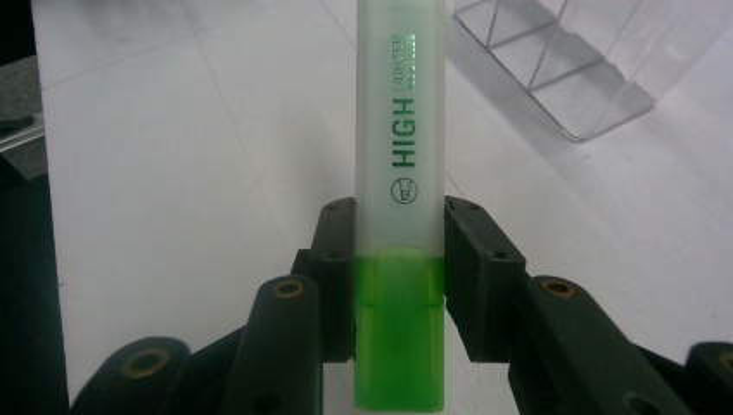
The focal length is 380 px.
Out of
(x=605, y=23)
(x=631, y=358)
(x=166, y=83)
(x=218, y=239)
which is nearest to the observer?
(x=631, y=358)

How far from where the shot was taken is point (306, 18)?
26.5 centimetres

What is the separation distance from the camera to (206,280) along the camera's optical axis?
0.18 m

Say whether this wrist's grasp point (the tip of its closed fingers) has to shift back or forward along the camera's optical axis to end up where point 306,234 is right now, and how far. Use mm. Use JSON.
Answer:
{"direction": "forward", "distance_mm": 75}

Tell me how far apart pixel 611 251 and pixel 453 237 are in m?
0.13

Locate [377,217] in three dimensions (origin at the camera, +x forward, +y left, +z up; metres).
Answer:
(0.083, -0.003, -0.002)

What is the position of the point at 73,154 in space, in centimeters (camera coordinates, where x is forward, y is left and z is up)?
(22.2, 17.4, 3.1)

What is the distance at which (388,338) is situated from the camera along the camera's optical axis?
0.08 metres

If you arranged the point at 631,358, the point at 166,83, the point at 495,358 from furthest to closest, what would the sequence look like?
the point at 166,83
the point at 495,358
the point at 631,358

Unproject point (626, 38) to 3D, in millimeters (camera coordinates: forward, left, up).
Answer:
(153, -107, 69)

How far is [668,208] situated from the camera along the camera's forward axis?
181mm

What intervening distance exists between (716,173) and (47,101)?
1.286ft

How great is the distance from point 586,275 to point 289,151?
0.530 feet

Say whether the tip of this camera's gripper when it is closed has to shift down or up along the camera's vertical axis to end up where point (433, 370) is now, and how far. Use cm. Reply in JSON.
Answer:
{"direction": "down", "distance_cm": 2.9}

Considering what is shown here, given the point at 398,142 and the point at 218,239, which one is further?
the point at 218,239

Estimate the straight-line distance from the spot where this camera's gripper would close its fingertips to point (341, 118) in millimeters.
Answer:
125

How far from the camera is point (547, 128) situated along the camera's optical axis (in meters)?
0.21

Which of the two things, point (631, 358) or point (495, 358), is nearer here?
point (631, 358)

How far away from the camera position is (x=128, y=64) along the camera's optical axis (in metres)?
0.25

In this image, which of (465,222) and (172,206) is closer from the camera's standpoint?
(465,222)

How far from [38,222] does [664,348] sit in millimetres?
383

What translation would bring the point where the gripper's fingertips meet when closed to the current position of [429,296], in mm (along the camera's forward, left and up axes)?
(-31, -5, -13)

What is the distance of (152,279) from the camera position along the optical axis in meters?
0.18

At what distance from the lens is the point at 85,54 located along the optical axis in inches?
10.29

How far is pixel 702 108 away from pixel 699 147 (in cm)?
2.9

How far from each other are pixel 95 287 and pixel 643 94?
0.28m

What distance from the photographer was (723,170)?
189 millimetres
